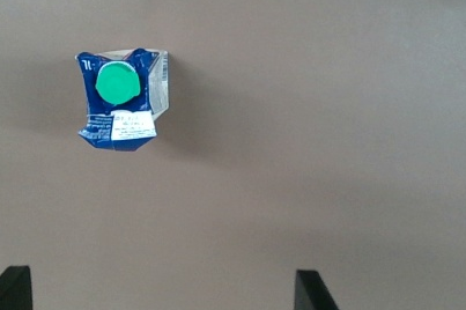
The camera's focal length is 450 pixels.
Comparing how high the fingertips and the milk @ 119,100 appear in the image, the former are lower.
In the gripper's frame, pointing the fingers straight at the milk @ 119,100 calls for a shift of 4.9 centimeters left and 5.1 centimeters up.
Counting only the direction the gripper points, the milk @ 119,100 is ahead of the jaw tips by 20.0 centimeters.
